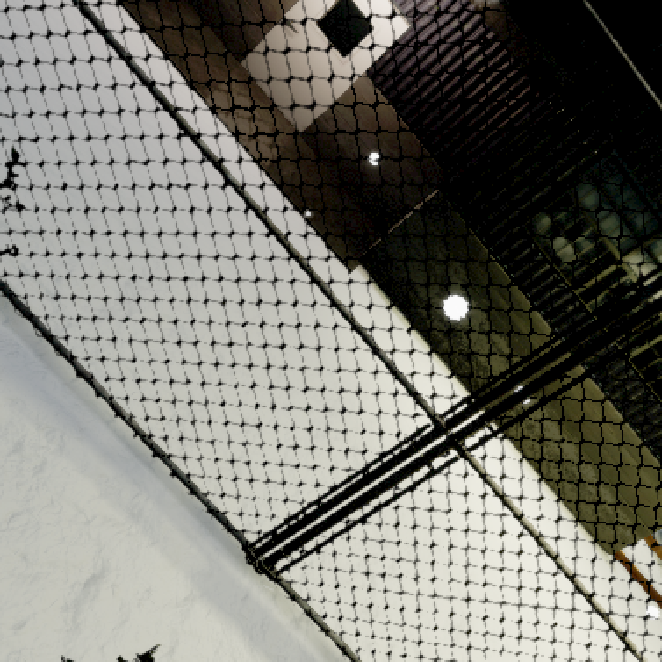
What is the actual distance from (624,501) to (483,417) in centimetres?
684

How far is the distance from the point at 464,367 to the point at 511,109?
415 cm

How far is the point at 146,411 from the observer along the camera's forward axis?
348 cm

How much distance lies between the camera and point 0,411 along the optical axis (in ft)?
9.34

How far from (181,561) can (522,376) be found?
6.47ft

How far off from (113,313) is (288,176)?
4.62 metres

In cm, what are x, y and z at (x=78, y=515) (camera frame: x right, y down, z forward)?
(-114, 84, 280)

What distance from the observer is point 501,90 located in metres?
8.40

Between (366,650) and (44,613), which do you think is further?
(366,650)

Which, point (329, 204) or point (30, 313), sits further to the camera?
point (329, 204)

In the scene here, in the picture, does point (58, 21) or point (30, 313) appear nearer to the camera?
point (30, 313)

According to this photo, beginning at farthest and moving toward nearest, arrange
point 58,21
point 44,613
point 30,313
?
point 58,21
point 30,313
point 44,613

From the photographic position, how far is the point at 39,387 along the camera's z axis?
121 inches

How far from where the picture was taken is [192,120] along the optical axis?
6592 millimetres

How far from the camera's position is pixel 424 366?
24.4 feet

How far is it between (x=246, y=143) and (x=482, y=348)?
4233 mm

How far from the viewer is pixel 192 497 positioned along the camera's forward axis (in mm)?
3304

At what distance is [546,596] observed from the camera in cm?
598

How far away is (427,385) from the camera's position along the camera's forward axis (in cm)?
710

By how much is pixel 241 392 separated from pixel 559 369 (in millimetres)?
2436

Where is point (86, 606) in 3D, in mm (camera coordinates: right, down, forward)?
(-1019, 1169, 2597)

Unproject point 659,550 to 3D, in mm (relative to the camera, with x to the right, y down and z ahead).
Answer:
(5175, 3441, 8396)

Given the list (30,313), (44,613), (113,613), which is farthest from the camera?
(30,313)
